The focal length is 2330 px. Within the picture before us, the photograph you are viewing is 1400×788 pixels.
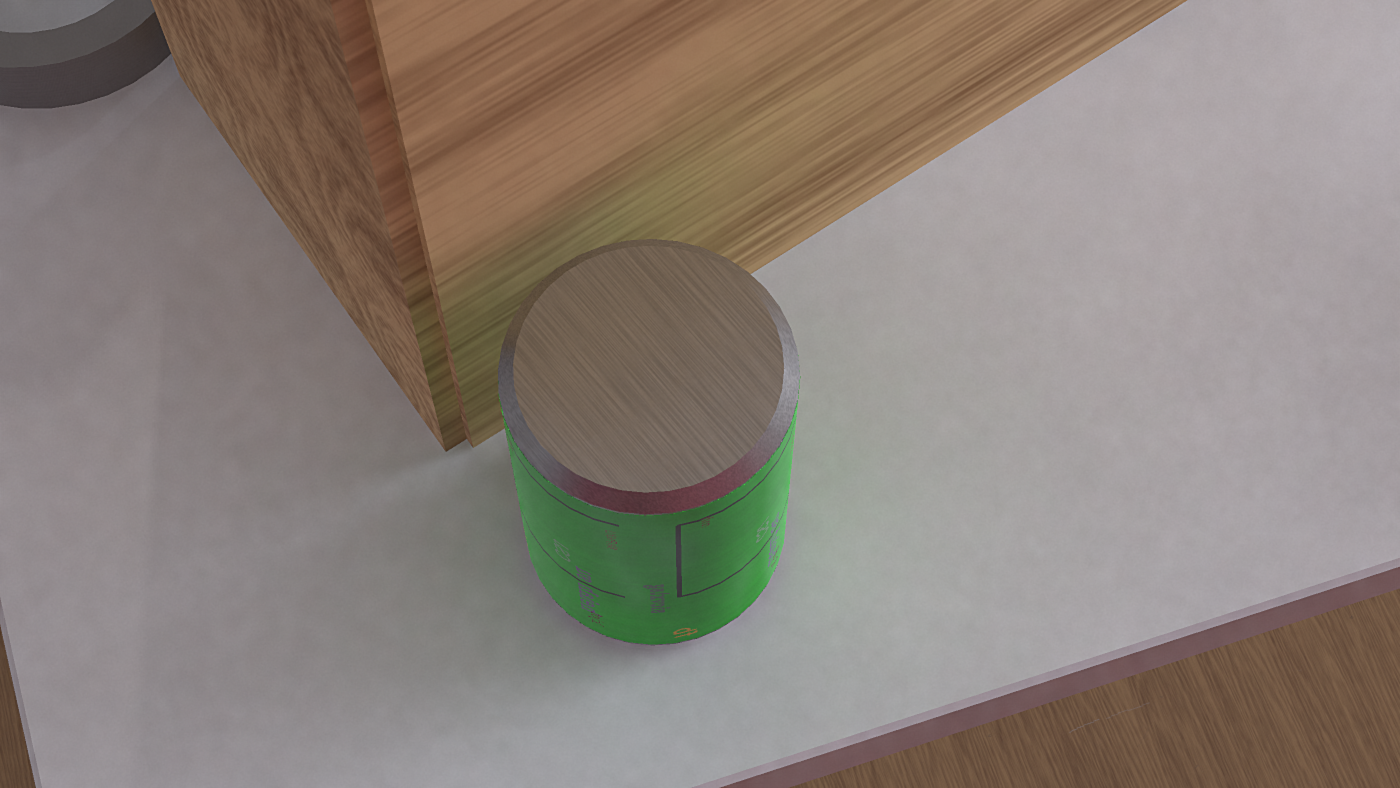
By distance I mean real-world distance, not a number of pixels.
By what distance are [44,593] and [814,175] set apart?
0.817 feet

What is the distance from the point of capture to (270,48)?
0.554 metres

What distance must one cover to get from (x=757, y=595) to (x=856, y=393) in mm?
72

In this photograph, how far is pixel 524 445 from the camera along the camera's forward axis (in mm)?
561

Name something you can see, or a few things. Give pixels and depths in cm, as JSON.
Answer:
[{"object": "can", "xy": [651, 437], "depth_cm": 55.9}]

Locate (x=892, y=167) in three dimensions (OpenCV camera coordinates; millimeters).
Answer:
(58, -68, 701)

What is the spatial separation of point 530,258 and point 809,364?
0.119 meters

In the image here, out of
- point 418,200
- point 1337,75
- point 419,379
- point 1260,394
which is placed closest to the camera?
point 418,200

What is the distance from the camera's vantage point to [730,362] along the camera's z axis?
56.7 centimetres

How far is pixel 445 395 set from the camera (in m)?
0.645

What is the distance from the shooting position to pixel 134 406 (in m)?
0.682

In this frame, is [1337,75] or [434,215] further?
[1337,75]

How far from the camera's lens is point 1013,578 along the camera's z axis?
661 mm

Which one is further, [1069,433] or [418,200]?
[1069,433]

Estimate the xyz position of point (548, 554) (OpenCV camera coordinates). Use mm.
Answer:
(-40, 42, 617)

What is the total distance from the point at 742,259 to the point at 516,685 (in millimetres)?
142

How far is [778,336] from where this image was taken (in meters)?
0.570

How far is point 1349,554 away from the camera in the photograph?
66.4cm
